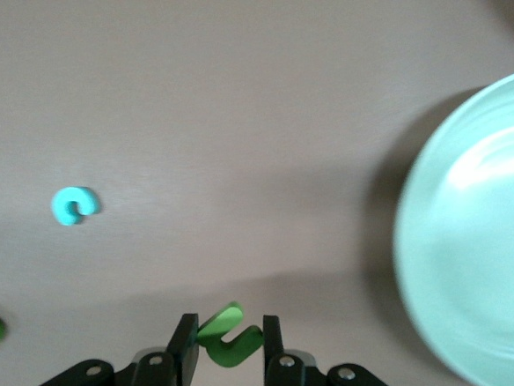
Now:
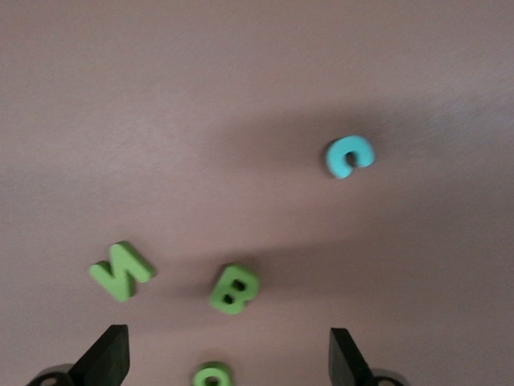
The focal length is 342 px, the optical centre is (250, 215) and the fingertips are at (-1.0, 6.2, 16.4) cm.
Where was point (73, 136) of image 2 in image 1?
out of view
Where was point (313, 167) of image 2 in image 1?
[43, 214]
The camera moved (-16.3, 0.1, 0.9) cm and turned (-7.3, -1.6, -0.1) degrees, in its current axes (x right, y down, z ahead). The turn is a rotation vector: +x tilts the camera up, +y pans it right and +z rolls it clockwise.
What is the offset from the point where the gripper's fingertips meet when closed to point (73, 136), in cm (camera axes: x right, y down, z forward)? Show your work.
In image 1: out of view, so can't triangulate
Depth by eye: about 21.0 cm
Right of the camera = (x - centre x) * depth / focal length = (73 - 250) * 21.0 / 342 = -10.9 cm
Down from the camera = (y - centre y) * depth / focal length = (136 - 215) * 21.0 / 342 = -4.9 cm
From the fingertips = (right, down, depth) - fingertips = (-10.9, -4.9, 21.0) - (-1.0, 6.2, 16.4) = (-9.9, -11.1, 4.6) cm
Between the fingers? no
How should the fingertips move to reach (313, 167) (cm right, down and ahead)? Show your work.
In image 1: (43, 214)
Lens distortion: small
With the camera's turn undone = (43, 214) rotated by (7.3, 1.6, 0.1) degrees = (54, 170)
Shift in x = 54 - 313 = -259 px
Pixels from centre = 54 - 250 = -196 px
Depth = (focal length * move right - pixels from centre * move ahead) / shift = (342 * (-16.3) - (-196) * 0.9) / (-259) = (-5574.6 - (-176.4)) / (-259) = -5398.2 / (-259) = 20.8 cm
Right of the camera = (x - centre x) * depth / focal length = (313 - 250) * 20.8 / 342 = 3.8 cm
Down from the camera = (y - centre y) * depth / focal length = (167 - 215) * 20.8 / 342 = -2.9 cm
From the fingertips = (right, down, depth) - fingertips = (3.8, -2.9, 20.8) - (-1.0, 6.2, 16.4) = (4.8, -9.1, 4.4) cm
Between the fingers? no
